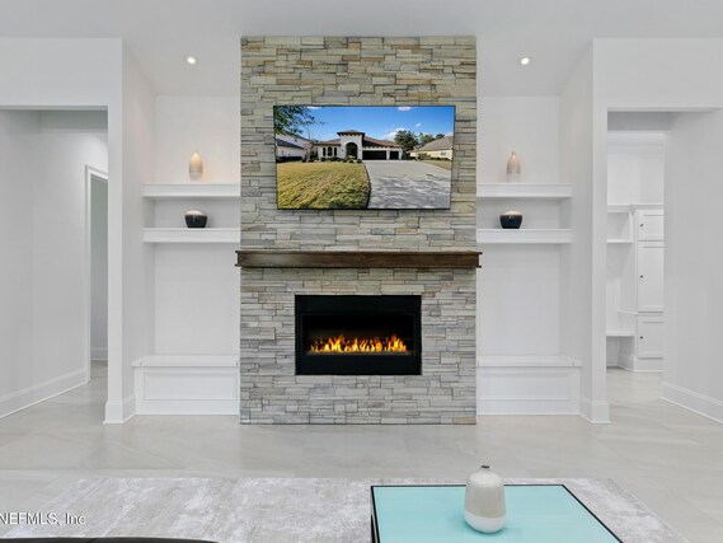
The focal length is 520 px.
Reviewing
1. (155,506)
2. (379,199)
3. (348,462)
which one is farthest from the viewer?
(379,199)

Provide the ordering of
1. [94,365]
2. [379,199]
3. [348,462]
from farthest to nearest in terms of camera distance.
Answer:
[94,365] > [379,199] > [348,462]

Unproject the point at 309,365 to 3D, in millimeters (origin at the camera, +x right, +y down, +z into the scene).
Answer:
(-446, 803, 4462)

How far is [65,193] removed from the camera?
5.44m

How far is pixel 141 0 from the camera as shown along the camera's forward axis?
4.02m

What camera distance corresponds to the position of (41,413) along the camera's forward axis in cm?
455

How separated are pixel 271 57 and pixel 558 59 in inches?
99.5

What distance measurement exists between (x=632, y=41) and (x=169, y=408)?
16.6ft

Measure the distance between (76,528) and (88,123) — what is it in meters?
4.06

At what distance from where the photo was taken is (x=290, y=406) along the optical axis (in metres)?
4.40

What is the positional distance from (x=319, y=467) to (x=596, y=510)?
1745 mm

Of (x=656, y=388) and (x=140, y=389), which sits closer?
(x=140, y=389)

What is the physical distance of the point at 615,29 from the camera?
14.3 ft

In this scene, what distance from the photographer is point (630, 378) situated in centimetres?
614

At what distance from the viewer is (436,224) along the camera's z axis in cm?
451

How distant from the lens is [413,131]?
4.34m

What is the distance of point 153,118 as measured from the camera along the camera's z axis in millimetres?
5066

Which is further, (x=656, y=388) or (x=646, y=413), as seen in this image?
(x=656, y=388)

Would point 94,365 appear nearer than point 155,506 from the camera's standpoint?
No

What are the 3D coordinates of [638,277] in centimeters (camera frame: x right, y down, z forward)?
(340, 8, 647)

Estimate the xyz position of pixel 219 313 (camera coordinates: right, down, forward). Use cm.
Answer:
(-139, 41, 510)

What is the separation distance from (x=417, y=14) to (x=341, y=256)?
6.67 feet

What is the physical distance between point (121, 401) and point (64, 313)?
1.70 m
